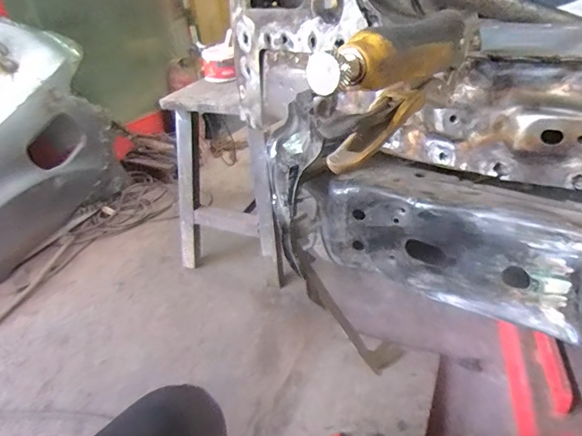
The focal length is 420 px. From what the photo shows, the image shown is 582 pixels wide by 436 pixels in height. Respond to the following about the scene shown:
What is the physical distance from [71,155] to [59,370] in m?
0.80

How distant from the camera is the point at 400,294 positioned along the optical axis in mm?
1281

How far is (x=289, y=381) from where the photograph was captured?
3.441 ft

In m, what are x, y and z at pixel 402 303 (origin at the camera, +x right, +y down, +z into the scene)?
(0.328, 0.252, 1.222)

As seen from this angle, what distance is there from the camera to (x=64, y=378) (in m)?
1.09

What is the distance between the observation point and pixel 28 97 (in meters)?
1.47

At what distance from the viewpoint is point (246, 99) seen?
0.61 meters

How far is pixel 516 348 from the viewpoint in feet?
2.88

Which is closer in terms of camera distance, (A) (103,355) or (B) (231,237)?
(A) (103,355)

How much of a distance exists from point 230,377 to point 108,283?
597mm

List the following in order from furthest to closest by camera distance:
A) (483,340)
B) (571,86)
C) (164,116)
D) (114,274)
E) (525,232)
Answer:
1. (164,116)
2. (114,274)
3. (483,340)
4. (525,232)
5. (571,86)

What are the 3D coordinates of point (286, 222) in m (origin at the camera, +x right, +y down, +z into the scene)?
(-0.006, 0.006, 0.499)

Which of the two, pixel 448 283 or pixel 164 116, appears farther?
pixel 164 116

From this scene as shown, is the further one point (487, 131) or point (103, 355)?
point (103, 355)

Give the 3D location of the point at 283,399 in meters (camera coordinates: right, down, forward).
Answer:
(-0.018, 0.439, 1.007)

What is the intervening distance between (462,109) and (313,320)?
97.0 centimetres

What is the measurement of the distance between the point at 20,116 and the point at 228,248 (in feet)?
2.86

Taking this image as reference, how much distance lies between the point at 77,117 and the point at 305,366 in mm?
1247

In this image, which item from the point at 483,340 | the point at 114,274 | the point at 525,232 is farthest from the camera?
the point at 114,274

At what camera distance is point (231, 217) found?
127.8cm

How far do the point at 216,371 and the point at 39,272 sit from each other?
80.6 cm

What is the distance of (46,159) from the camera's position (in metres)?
1.51

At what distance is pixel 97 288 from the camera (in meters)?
1.38
